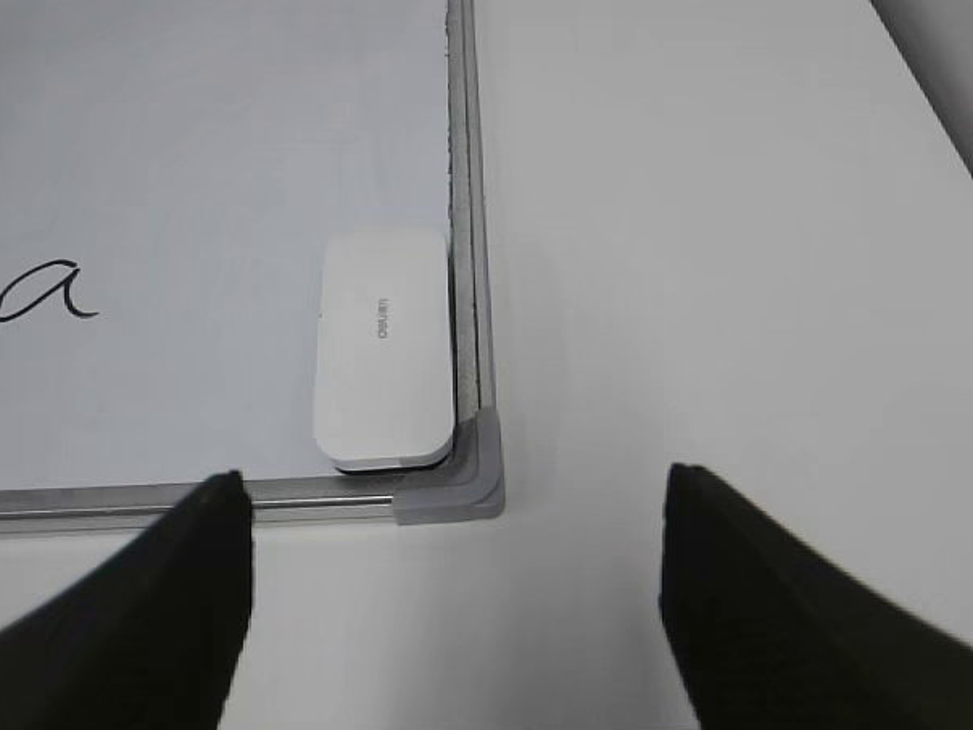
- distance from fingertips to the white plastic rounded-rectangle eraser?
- 8.9 inches.
